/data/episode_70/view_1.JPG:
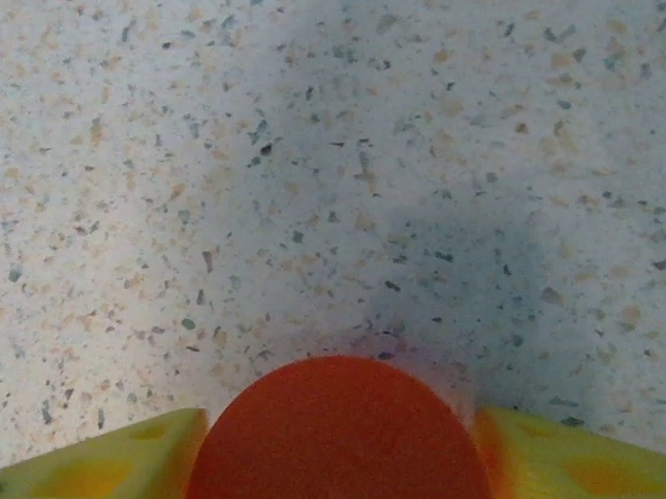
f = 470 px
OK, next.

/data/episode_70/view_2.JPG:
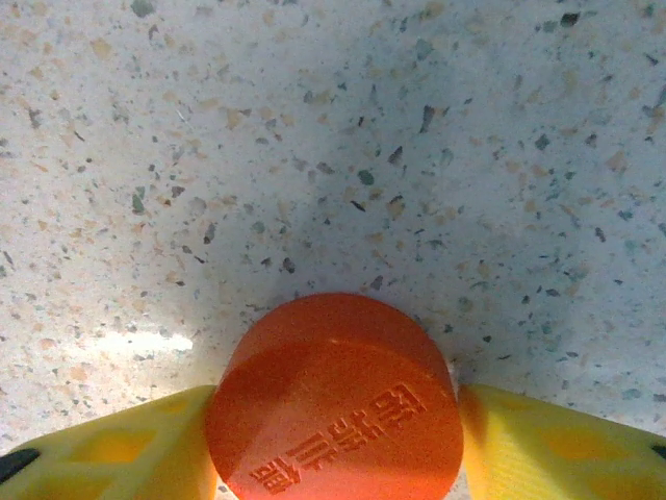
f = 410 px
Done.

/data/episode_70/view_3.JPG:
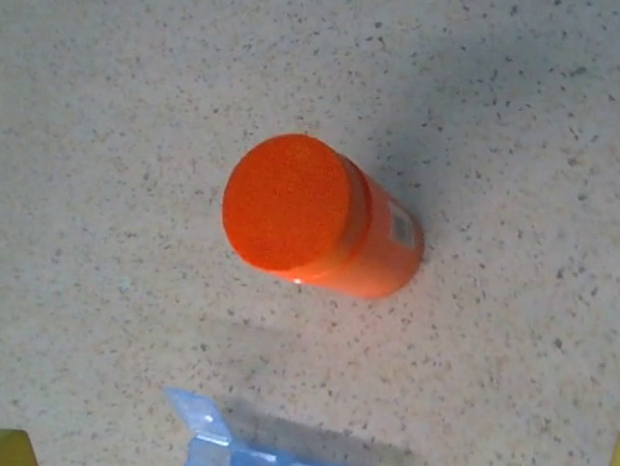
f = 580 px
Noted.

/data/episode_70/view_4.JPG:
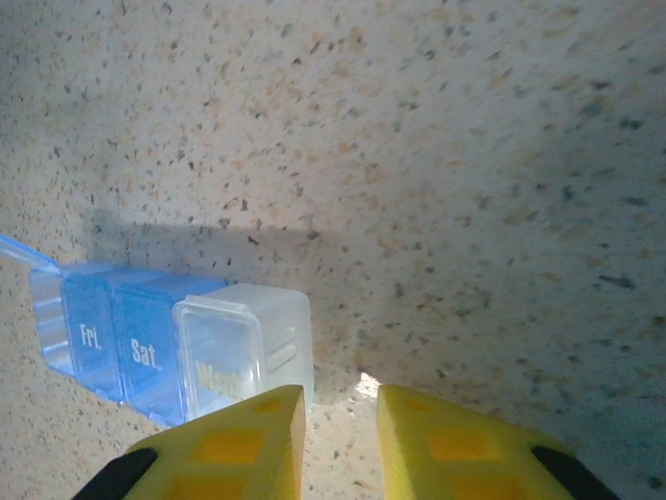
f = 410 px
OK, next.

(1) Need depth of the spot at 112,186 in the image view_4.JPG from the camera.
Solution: About 0.148 metres
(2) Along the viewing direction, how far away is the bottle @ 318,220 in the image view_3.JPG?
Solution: About 0.195 metres
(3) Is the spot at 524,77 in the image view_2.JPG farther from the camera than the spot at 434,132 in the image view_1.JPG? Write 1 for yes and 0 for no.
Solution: 0
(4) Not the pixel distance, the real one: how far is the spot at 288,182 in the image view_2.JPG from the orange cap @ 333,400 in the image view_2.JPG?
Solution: About 0.043 metres
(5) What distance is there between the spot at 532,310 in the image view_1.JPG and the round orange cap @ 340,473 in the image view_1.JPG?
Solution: About 0.047 metres
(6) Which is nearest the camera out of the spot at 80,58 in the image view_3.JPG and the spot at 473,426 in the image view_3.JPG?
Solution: The spot at 473,426 in the image view_3.JPG
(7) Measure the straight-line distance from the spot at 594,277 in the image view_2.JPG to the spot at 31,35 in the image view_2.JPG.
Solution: About 0.119 metres
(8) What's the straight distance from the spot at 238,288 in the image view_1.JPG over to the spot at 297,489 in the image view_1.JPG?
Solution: About 0.046 metres
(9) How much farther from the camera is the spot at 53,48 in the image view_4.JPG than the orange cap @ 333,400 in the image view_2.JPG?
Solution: 0.078 metres
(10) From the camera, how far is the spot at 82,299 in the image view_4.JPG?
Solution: About 0.127 metres
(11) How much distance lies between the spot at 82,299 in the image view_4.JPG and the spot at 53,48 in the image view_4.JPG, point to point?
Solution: About 0.101 metres
